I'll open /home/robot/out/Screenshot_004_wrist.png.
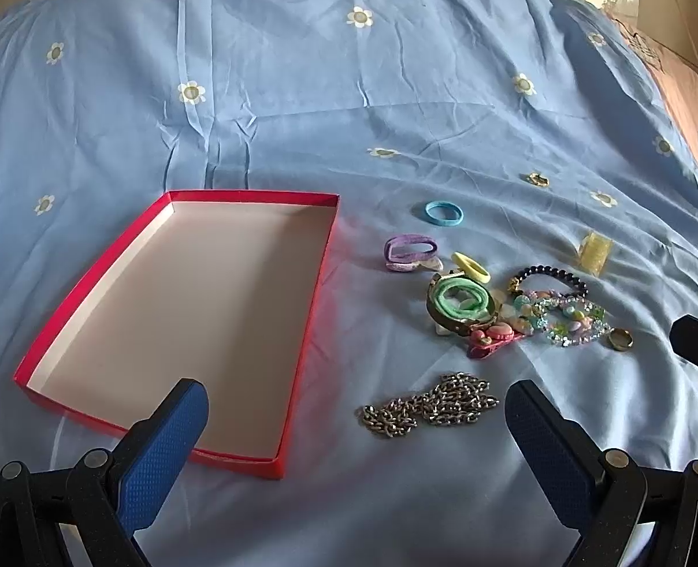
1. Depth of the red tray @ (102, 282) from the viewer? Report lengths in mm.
277 millimetres
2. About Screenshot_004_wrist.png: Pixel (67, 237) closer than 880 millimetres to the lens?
Yes
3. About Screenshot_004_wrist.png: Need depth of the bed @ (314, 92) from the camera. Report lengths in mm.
529 millimetres
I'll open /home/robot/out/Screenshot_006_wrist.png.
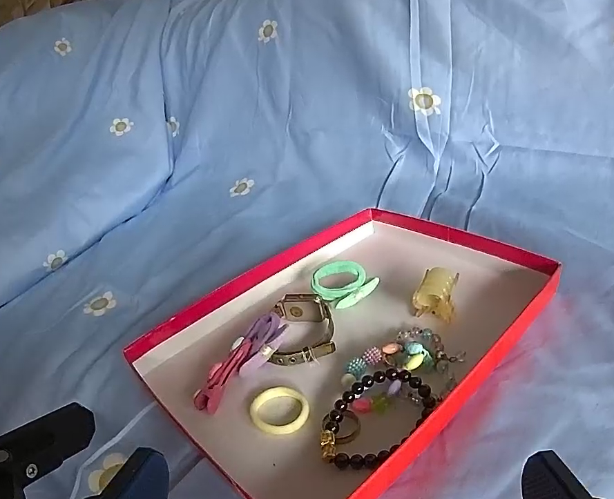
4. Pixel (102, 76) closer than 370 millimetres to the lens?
No
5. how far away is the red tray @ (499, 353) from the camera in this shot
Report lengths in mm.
239 millimetres
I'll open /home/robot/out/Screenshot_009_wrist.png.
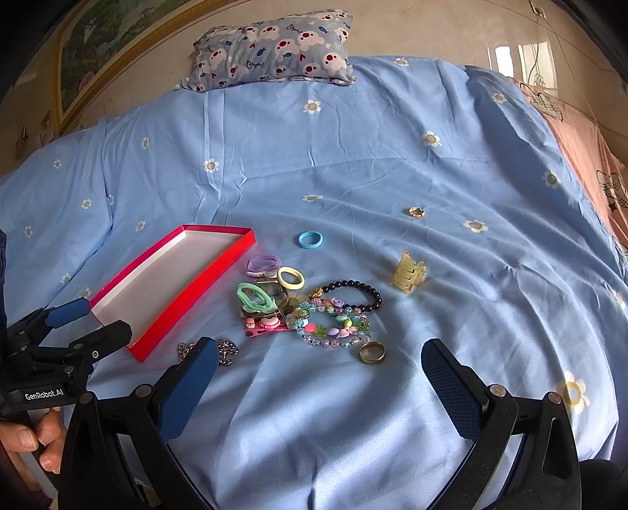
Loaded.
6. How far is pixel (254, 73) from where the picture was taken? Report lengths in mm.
516 millimetres
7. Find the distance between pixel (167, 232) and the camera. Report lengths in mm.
559 millimetres
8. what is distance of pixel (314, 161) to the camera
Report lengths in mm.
565 millimetres
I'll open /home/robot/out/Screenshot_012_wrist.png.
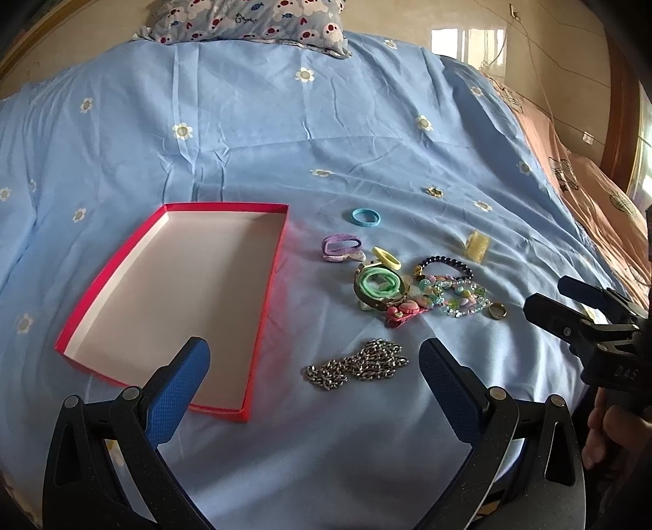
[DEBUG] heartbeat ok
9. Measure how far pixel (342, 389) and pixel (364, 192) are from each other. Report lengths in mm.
331 millimetres
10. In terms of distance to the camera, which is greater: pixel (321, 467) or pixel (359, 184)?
Pixel (359, 184)
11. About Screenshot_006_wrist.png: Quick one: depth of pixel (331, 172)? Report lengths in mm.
629 millimetres
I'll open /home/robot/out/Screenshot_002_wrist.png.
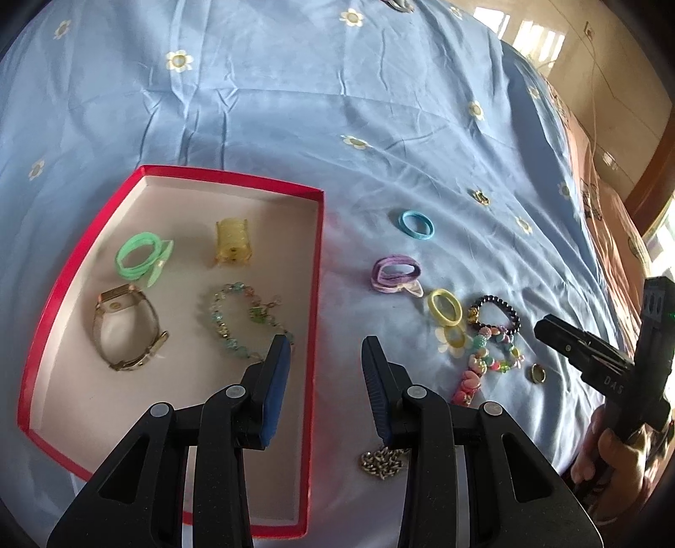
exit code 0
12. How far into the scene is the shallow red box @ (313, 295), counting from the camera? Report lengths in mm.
190 millimetres
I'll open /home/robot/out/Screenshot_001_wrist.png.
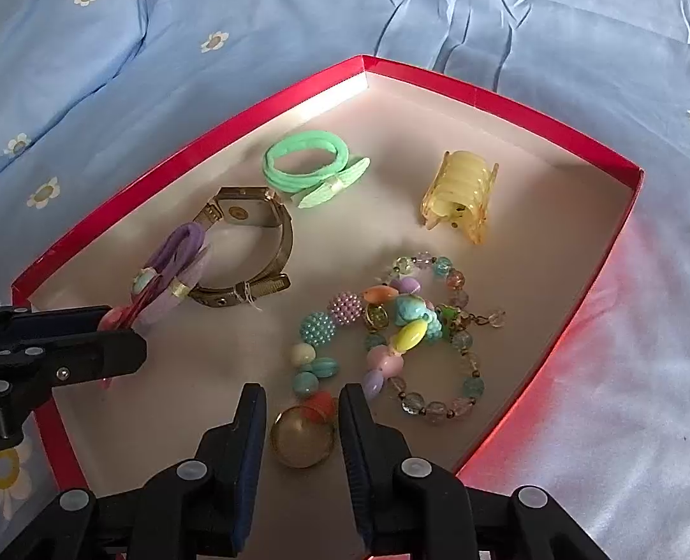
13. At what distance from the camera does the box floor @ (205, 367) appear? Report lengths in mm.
150 millimetres
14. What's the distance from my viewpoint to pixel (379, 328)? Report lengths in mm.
146 millimetres
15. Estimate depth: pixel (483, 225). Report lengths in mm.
174 millimetres
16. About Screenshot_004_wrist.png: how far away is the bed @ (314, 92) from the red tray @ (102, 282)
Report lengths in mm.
439 millimetres
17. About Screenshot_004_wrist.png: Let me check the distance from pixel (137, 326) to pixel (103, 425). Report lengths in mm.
106 millimetres
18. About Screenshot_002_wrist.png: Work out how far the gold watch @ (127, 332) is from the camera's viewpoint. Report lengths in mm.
150 millimetres
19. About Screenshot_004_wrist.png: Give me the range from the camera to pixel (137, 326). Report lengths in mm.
254 millimetres
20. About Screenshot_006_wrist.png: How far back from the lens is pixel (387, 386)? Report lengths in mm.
250 millimetres
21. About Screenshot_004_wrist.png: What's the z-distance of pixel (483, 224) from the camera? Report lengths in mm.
352 millimetres
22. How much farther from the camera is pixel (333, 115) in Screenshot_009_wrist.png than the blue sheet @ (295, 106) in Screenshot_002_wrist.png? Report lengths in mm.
186 millimetres
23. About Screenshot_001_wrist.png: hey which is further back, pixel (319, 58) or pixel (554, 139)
Pixel (319, 58)
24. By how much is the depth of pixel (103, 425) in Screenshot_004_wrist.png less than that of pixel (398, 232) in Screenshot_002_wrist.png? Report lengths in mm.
109 millimetres
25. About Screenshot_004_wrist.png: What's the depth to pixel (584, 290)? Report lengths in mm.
271 millimetres
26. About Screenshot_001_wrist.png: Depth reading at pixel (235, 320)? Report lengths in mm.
162 millimetres
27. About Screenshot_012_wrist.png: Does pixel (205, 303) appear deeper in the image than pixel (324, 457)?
Yes
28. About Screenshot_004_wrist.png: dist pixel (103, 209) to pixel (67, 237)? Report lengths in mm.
77 millimetres
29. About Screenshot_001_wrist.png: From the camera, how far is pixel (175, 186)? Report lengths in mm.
215 millimetres
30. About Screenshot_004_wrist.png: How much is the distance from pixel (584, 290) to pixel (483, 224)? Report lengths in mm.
128 millimetres
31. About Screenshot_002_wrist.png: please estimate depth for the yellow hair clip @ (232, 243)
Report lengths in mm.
189 millimetres
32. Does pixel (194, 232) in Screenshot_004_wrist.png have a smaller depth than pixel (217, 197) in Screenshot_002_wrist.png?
No
